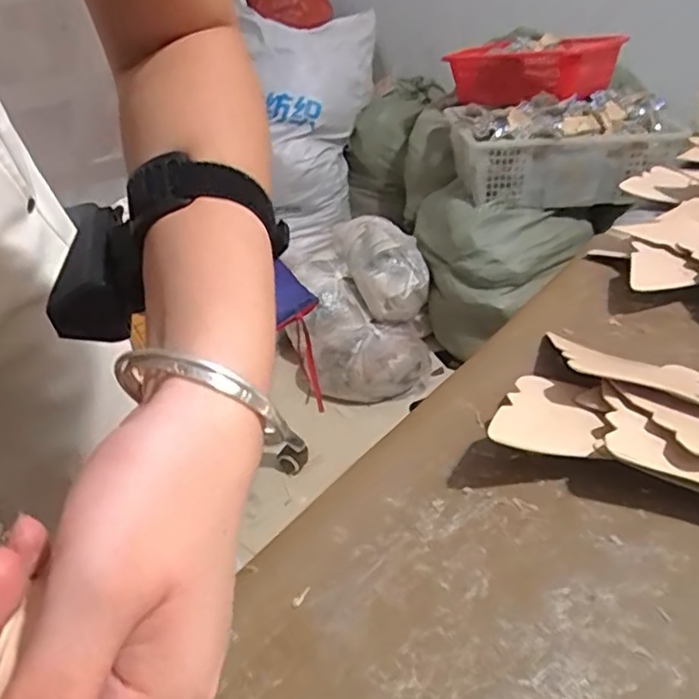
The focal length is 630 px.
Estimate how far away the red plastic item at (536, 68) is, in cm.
151.1
